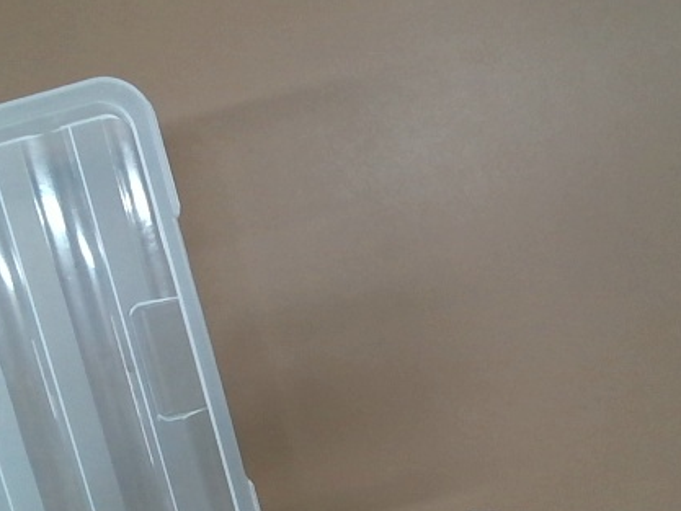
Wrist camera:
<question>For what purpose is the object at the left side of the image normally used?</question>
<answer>Storing or covering items</answer>
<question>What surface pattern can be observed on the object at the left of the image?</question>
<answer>It has long, parallel raised ridges running along it.</answer>
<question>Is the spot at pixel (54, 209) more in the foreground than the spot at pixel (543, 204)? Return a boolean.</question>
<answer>True</answer>
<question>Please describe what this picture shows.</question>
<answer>The picture shows part of a translucent plastic container or lid with rounded corners, resting on a plain brown surface.</answer>
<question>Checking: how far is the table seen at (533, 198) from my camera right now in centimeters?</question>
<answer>58.9</answer>
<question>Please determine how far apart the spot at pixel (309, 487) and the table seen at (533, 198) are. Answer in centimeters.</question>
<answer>34.9</answer>
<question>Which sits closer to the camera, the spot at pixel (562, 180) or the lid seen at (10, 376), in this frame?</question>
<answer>lid seen at (10, 376)</answer>
